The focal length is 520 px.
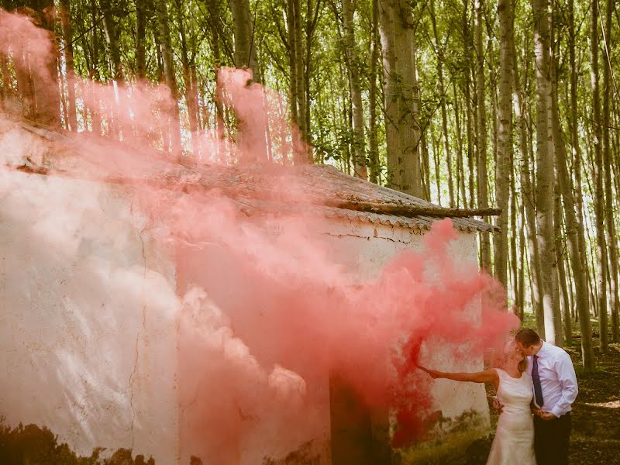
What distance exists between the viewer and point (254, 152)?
34.4ft

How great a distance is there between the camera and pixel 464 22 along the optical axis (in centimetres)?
1518

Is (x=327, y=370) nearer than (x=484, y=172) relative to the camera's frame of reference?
Yes

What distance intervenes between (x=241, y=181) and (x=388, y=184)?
16.9 feet

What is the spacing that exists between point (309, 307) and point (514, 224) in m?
14.0

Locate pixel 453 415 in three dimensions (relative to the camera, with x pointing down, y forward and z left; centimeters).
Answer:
(277, 783, -217)

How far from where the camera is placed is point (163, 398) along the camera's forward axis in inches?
209

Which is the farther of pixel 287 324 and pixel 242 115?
pixel 242 115

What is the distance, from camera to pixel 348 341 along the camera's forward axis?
22.7ft

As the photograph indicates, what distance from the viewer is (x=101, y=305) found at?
5.71 m

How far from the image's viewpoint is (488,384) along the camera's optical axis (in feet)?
41.2

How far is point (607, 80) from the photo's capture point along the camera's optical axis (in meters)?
13.3

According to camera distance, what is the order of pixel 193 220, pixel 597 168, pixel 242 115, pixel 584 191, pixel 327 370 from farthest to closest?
pixel 584 191
pixel 597 168
pixel 242 115
pixel 327 370
pixel 193 220

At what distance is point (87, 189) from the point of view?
5.88m

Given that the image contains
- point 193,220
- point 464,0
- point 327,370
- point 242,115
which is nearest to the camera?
point 193,220

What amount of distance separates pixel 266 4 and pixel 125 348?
13.8 m

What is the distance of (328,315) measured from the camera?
6.84 meters

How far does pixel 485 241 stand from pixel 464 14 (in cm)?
679

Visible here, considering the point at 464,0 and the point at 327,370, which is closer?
the point at 327,370

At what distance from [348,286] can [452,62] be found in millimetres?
6623

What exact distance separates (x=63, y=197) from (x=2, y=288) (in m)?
1.47

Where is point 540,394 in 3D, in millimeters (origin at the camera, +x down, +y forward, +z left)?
(1650, 5266, -2343)

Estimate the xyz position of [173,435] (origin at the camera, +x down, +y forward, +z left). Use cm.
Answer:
(204, 522, 138)
